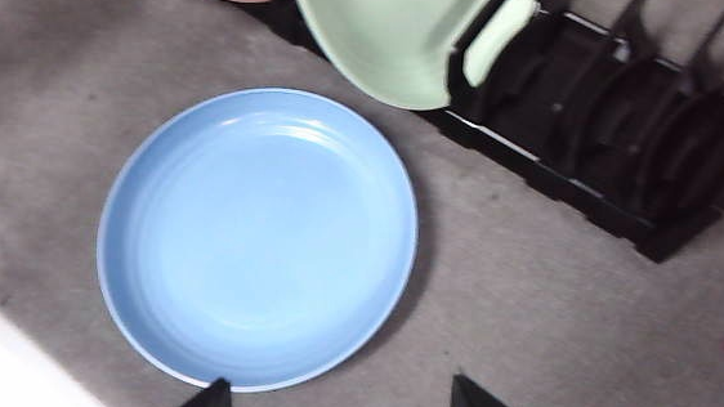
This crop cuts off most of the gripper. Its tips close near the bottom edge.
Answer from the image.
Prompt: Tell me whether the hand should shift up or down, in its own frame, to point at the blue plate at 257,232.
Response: down

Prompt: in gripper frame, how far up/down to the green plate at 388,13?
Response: 8.2 centimeters up

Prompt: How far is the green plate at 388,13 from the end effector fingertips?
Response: approximately 29.6 centimeters

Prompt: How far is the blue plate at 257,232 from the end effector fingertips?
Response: approximately 26.7 centimeters

